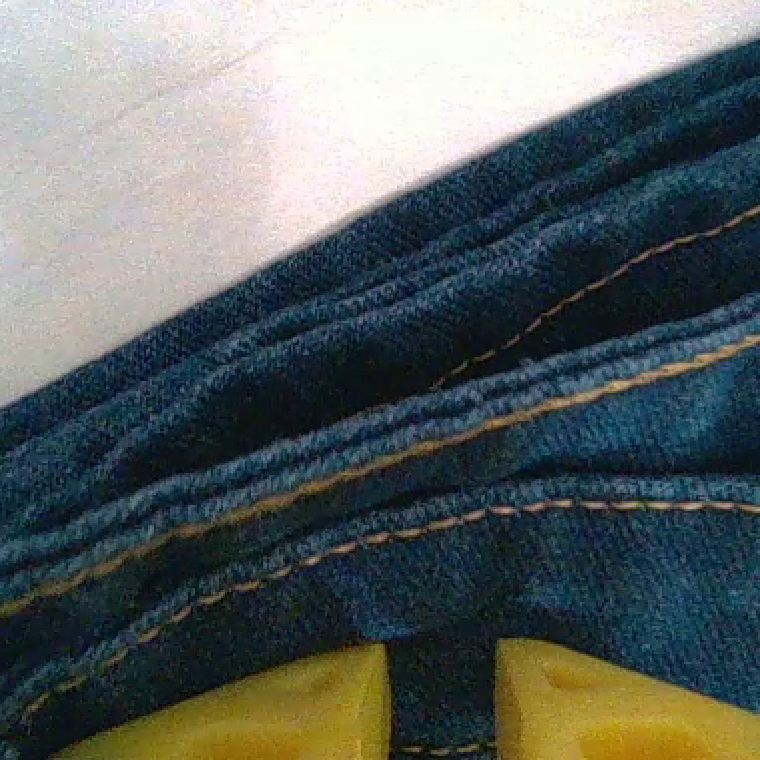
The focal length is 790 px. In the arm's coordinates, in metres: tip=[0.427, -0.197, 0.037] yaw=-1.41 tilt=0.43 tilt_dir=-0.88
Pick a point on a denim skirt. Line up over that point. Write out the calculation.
Denim skirt: at (605, 381)
Where the gripper would land: (440, 680)
Offset right in the image ≈ 0.016 m
Offset up in the image ≈ 0.037 m
Image right, in the arm's axes = (cos(yaw), sin(yaw)) = (cos(-1.41), sin(-1.41)) = (0.160, -0.987)
Image up, in the arm's axes = (-sin(yaw), cos(yaw)) = (0.987, 0.160)
Move = offset right × image right + offset up × image up = 0.016 × (0.160, -0.987) + 0.037 × (0.987, 0.160) = (0.039, -0.010) m
New position = tip + move = (0.427, -0.197) + (0.039, -0.010) = (0.466, -0.207) m
Length of the move = √(0.039² + (-0.010)²) = 0.040 m
Lined up to begin with (within 0.02 m)? 0.040 ≥ 0.02, so no
